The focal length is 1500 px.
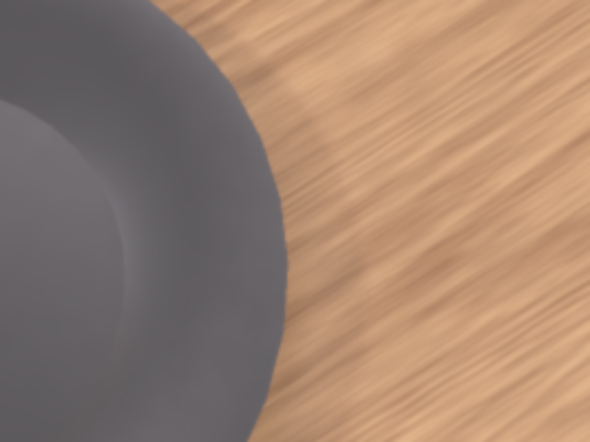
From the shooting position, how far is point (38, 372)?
0.49 m

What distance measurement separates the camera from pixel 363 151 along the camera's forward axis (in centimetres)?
51.5

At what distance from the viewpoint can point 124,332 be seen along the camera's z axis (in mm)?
490

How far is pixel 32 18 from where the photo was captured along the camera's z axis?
1.721 ft

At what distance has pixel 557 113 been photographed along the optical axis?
517mm

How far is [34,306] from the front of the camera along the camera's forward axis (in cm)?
49.5

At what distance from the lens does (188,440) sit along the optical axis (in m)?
0.47
